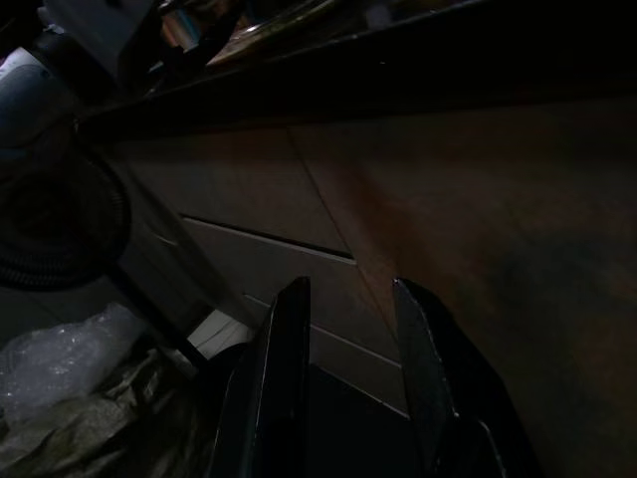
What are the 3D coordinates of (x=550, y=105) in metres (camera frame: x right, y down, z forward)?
(0.123, -0.065, 0.207)

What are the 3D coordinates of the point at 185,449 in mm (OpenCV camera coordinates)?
(-312, 532, 960)

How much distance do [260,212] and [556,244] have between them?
1.207 feet

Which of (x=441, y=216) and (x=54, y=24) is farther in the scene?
(x=441, y=216)

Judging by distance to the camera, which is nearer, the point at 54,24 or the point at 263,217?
the point at 54,24

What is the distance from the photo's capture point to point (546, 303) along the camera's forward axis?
0.312 metres

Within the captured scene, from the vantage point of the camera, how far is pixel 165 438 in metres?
0.935

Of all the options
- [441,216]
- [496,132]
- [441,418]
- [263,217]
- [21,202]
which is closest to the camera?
[441,418]

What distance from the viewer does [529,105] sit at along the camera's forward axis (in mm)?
215

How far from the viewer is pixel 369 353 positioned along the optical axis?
67.8 centimetres

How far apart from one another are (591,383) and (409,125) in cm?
28.2

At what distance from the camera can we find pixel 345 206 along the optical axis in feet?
1.320

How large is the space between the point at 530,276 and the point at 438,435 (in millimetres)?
274

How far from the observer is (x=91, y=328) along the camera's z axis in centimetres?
100.8

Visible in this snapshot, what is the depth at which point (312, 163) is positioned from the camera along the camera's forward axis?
389 millimetres

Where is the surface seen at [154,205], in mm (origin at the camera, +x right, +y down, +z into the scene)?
(-362, -54, 906)

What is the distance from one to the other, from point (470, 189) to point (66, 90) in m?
0.272

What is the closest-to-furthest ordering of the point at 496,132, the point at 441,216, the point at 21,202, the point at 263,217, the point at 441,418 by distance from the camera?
the point at 441,418, the point at 496,132, the point at 441,216, the point at 263,217, the point at 21,202

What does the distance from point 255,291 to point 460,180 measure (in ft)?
2.141

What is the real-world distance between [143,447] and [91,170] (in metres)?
0.618

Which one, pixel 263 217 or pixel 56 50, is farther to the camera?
pixel 263 217

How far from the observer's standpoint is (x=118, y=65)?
246mm

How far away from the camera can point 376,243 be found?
0.414 metres
